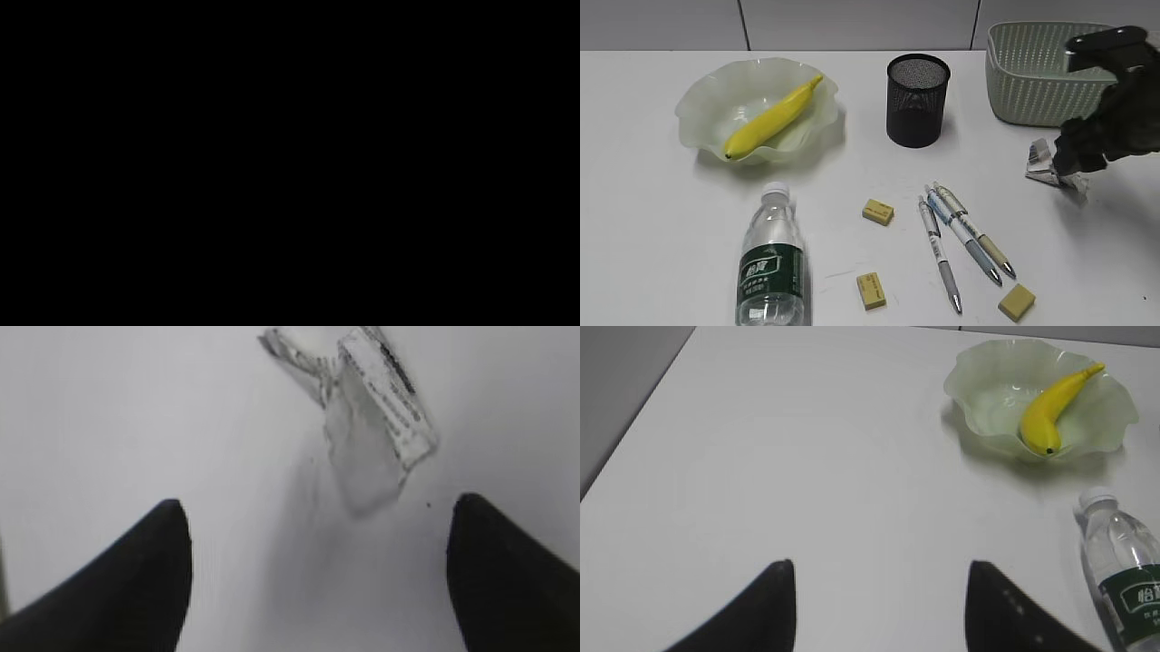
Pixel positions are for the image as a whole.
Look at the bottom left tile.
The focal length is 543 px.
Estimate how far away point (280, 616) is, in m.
0.174
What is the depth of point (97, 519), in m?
0.171
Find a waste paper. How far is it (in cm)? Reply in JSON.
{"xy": [349, 404], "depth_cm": 17.5}
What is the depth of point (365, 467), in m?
0.175
